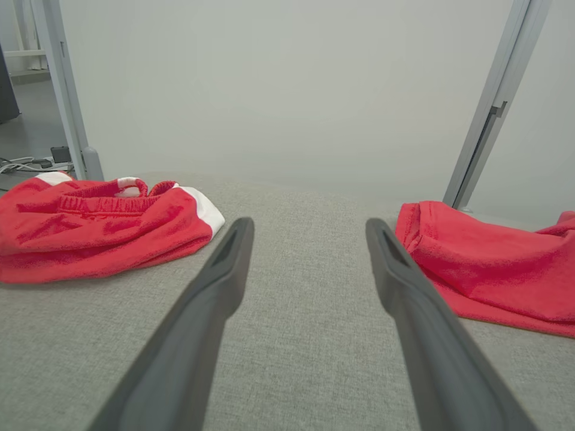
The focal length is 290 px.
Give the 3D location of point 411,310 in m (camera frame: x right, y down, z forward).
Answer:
(0.029, 0.023, 0.068)

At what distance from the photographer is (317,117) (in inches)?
26.72

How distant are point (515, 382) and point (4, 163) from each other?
165.7cm

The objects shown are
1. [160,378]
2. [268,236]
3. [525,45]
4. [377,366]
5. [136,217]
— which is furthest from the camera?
[525,45]

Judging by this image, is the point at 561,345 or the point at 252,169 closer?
the point at 561,345

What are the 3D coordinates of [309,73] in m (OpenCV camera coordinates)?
(0.049, -0.313, 0.636)

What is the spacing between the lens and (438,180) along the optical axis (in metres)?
0.683

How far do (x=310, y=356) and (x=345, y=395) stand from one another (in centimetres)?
3.4

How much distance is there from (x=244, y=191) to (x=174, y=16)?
1.599 ft

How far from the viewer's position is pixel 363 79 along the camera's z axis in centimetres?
61.5

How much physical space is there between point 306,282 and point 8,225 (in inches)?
9.63

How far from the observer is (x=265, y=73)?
65.7cm

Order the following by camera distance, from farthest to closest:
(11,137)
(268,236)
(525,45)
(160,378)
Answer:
(11,137), (525,45), (268,236), (160,378)

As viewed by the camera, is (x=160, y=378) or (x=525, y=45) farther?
(x=525, y=45)

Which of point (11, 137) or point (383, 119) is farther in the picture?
point (11, 137)

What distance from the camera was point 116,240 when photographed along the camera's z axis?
264 millimetres

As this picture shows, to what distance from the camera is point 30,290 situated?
0.842 ft

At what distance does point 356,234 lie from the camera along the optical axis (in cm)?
33.5

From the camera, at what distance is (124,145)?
2.753 feet

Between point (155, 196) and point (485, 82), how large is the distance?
655 mm

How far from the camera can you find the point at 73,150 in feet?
2.910

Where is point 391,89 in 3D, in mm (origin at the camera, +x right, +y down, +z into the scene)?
(225, -275, 611)

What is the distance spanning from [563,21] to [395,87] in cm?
33.5
